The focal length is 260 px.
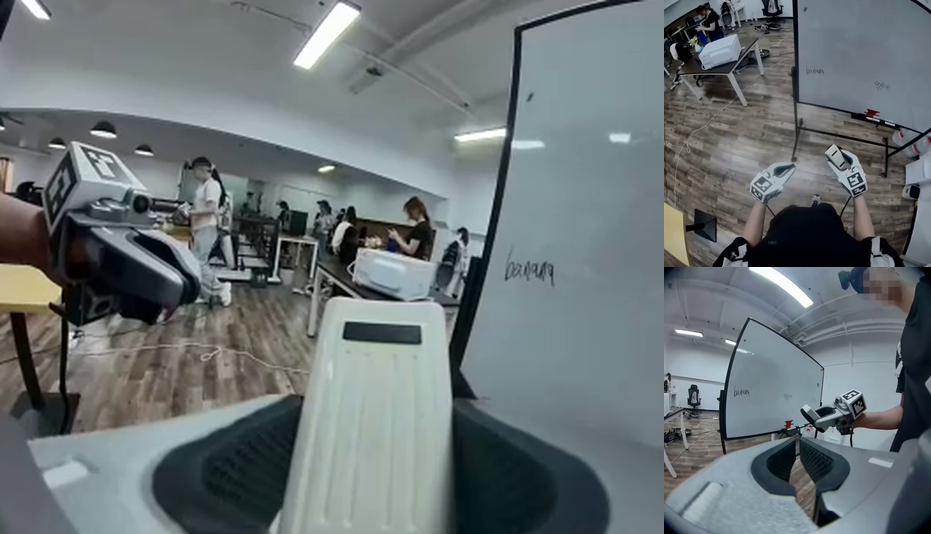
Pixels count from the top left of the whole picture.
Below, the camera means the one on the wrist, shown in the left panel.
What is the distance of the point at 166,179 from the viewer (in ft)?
15.11

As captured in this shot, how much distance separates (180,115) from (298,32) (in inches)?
81.28

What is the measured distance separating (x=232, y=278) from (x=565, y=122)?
445.3cm

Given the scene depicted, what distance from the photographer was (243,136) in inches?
152.99

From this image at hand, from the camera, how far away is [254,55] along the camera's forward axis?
3423 millimetres

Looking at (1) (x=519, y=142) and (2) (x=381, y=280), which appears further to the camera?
(2) (x=381, y=280)

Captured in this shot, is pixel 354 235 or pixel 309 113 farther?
pixel 309 113

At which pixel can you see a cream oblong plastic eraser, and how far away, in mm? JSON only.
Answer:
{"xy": [371, 444], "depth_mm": 75}

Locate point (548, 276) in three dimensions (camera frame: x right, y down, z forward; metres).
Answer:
(0.401, 0.019, 0.398)

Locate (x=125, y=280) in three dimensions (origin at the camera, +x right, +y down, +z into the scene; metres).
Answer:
(-0.164, 0.010, 0.190)

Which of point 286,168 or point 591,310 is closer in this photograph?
point 591,310

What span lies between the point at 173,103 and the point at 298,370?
159.67 inches

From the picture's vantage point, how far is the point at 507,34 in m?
2.04

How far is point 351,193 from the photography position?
5499 mm

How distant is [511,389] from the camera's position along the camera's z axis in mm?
441

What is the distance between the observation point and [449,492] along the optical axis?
6.2 centimetres

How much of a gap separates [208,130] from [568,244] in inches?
178.75

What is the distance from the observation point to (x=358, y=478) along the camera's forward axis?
0.228 feet
